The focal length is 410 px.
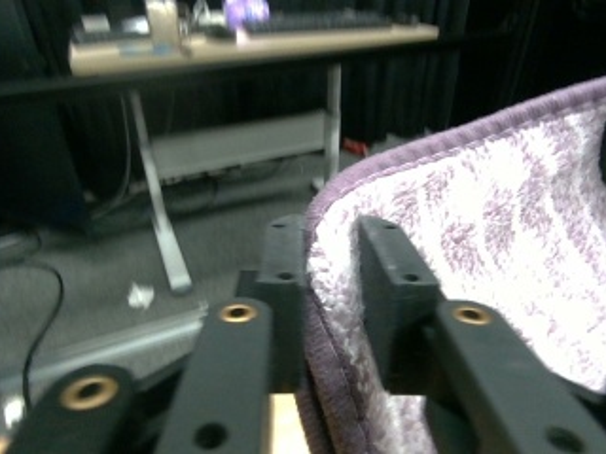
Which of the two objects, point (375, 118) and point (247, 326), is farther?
point (375, 118)

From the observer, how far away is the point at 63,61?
152.4 cm

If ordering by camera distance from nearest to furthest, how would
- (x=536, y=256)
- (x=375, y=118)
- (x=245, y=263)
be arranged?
(x=536, y=256), (x=245, y=263), (x=375, y=118)

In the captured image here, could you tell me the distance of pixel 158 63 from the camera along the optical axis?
35.79 inches

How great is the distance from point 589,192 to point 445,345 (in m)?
0.085

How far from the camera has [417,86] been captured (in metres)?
2.346

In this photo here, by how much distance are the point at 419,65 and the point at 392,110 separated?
0.901 feet

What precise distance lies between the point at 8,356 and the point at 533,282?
1.390 meters

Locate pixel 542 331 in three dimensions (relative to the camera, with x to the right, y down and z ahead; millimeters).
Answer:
(61, 27, 106)

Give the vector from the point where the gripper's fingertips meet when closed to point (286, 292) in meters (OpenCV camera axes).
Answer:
(-0.010, 0.005, -0.037)

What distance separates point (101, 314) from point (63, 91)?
74.8cm

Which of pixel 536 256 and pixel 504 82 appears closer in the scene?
pixel 536 256

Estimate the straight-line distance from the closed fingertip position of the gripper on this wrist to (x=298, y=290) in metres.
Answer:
0.038

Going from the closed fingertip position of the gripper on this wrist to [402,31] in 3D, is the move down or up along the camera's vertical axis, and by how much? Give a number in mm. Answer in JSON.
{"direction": "up", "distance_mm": 572}

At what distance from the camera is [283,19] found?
1267 millimetres

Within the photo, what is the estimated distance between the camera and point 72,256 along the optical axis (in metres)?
1.496

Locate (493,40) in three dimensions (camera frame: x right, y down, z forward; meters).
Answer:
(0.533, -0.524, 1.162)

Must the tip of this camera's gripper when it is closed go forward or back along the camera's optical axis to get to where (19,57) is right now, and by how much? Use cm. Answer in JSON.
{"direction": "forward", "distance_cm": 97.5}

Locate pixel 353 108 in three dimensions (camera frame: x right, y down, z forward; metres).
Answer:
(0.268, -0.636, 2.214)

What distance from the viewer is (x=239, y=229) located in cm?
165.3

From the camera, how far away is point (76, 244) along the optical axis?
155.4 cm

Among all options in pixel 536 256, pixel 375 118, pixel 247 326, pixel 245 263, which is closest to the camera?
pixel 247 326

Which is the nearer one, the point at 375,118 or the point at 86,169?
the point at 86,169

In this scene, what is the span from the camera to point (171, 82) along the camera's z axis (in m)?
0.835

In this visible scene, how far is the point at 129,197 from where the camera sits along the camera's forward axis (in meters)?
1.793

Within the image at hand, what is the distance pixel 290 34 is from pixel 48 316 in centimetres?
113.4

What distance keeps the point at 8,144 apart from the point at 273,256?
1596mm
